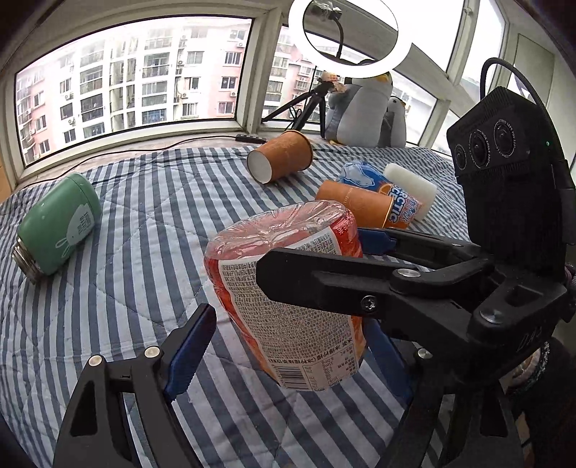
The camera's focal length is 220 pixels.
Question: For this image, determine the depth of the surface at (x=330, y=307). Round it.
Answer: About 7cm.

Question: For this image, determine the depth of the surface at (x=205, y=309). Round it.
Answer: About 10cm.

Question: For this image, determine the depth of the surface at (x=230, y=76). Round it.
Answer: About 42cm.

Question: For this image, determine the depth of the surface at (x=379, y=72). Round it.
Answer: About 34cm.

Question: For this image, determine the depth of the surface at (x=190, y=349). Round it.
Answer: About 8cm.

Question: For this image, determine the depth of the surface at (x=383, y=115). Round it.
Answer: About 53cm.

